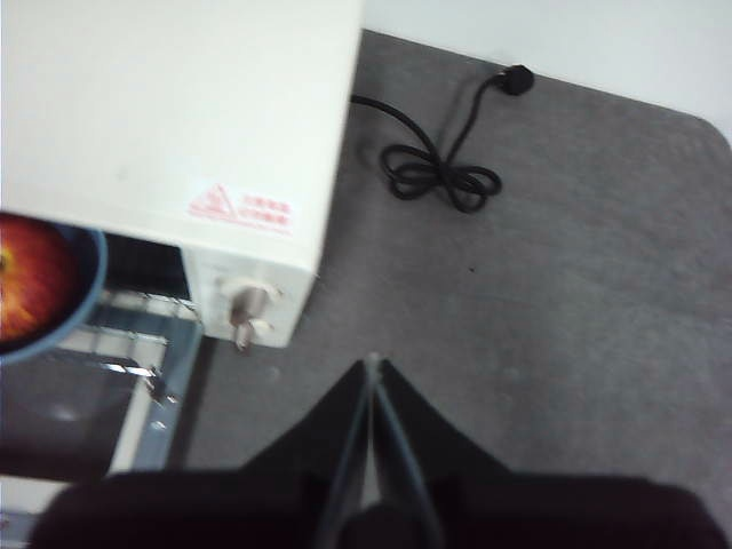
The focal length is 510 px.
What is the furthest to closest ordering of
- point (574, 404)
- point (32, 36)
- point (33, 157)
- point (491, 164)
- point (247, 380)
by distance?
point (491, 164), point (574, 404), point (247, 380), point (32, 36), point (33, 157)

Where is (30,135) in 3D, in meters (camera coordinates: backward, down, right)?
(-0.246, -0.065, -0.164)

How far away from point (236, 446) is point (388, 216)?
0.833ft

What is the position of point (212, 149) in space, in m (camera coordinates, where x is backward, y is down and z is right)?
(-0.261, -0.063, -0.082)

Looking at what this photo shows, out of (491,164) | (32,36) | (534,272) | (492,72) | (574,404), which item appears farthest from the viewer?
(492,72)

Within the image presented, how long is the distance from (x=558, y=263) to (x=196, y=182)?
16.14 inches

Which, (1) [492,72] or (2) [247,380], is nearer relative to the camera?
(2) [247,380]

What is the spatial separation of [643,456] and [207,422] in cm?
39.9

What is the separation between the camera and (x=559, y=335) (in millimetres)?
516

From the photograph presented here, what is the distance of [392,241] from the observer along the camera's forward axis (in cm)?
50.8

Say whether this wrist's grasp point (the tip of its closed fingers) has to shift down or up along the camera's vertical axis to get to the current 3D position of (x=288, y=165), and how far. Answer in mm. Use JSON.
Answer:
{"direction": "up", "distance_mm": 82}

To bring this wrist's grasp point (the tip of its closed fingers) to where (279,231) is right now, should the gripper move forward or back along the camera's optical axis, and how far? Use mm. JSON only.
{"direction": "forward", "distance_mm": 123}

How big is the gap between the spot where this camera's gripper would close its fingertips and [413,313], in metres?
0.354

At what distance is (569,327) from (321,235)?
34.7cm

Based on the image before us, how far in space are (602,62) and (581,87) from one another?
0.044 metres

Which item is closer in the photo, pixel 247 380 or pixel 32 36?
pixel 32 36

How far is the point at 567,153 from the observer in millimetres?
609

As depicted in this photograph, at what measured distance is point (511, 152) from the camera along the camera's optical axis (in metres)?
0.588

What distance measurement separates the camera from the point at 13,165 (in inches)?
9.39

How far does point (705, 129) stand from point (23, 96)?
757 mm

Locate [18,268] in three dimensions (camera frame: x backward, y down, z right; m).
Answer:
(-0.275, -0.002, -0.189)

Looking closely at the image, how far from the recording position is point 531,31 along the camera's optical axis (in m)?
0.583

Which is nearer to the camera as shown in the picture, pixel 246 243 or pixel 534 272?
pixel 246 243

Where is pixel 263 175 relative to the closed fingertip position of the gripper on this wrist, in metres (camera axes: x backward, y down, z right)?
(-0.130, -0.076, -0.057)

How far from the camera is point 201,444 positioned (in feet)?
1.322

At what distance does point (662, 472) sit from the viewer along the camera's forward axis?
0.490 m

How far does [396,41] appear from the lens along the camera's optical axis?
1.977 ft
